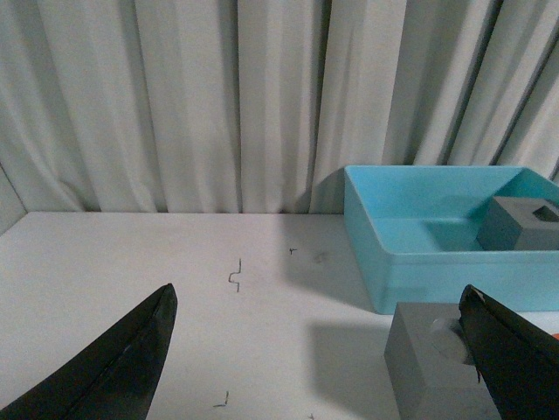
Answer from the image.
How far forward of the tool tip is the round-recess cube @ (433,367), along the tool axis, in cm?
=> About 10.3 centimetres.
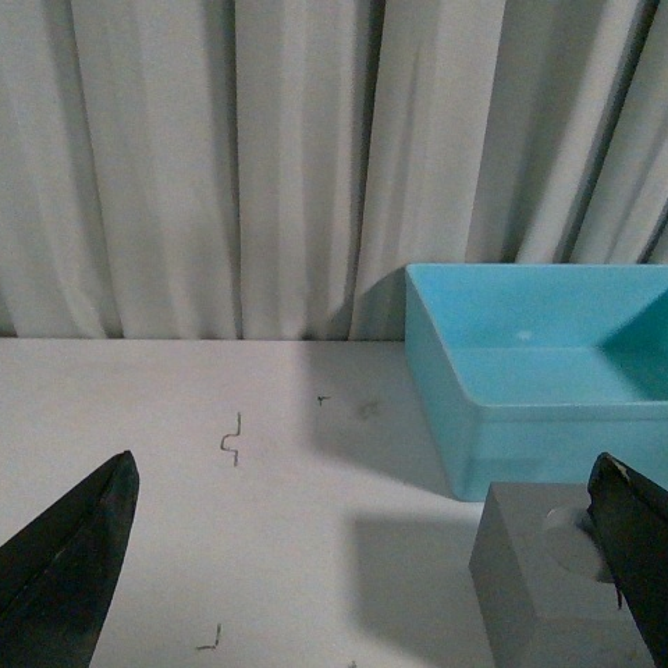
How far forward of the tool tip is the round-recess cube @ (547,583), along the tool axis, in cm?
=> About 10.2 centimetres.
